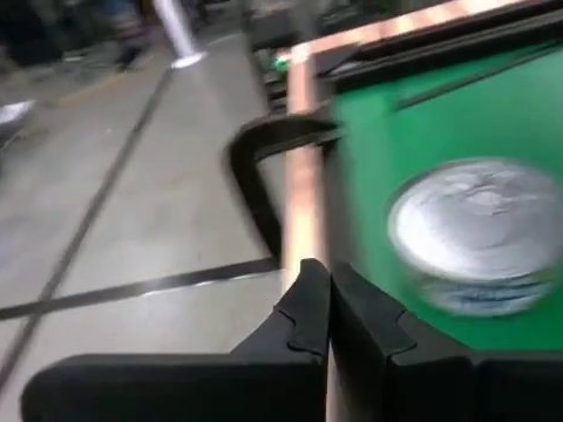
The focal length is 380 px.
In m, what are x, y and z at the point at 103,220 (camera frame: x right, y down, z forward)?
(-0.890, 0.050, 1.919)

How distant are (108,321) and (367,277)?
1421 millimetres

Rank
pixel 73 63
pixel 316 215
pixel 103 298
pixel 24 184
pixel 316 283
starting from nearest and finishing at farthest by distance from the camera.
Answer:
pixel 316 283 → pixel 316 215 → pixel 103 298 → pixel 24 184 → pixel 73 63

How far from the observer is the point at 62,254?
1807 mm

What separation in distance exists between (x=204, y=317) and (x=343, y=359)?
1286 millimetres

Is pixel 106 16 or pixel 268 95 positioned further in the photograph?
pixel 106 16

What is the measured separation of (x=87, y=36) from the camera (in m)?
3.86

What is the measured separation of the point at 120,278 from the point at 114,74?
9.307ft

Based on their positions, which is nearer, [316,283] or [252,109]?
[316,283]

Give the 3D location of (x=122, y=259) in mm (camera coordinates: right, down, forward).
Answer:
(-686, 211, 1652)

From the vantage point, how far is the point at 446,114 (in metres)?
0.32

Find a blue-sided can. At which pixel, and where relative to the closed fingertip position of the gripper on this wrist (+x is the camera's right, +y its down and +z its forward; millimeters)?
[485, 239], offset (105, -4, 106)

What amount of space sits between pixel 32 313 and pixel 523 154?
71.95 inches

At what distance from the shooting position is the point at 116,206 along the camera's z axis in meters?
1.98

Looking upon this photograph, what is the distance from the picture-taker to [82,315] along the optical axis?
1473 millimetres

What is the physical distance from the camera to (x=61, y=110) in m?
3.43

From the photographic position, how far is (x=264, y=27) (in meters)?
1.89

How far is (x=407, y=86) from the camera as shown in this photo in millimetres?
371
